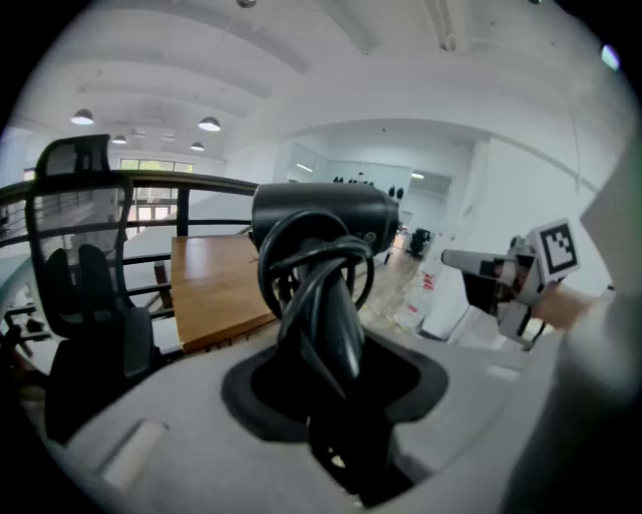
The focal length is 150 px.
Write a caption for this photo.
A dark hair dryer with a coiled cord stands on a pale table in a bright white room.
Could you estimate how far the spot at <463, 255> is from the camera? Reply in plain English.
Somewhere near 16.2 cm.
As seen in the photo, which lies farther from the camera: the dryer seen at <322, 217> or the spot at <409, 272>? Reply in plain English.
That would be the spot at <409, 272>.
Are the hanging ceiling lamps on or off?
on
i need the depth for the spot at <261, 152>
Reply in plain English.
332.2 cm from the camera.
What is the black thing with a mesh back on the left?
an office chair
